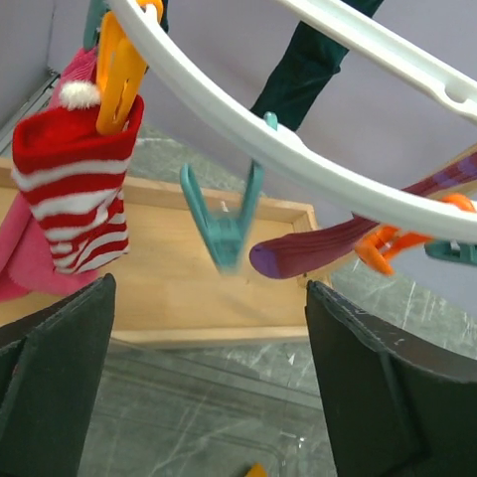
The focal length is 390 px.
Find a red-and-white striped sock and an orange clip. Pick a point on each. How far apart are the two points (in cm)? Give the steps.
Red-and-white striped sock: at (70, 168), depth: about 19.5 cm
Orange clip: at (122, 65), depth: about 17.0 cm
Offset across the image: about 5.3 cm
Depth offset = 19.5 - 17.0 = 2.5 cm
Total distance = sqrt(offset across the image^2 + depth offset^2) = sqrt(5.3^2 + 2.5^2) = 5.9 cm
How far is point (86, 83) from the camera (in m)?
0.183
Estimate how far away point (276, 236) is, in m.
0.706
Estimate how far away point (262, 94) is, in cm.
46.9
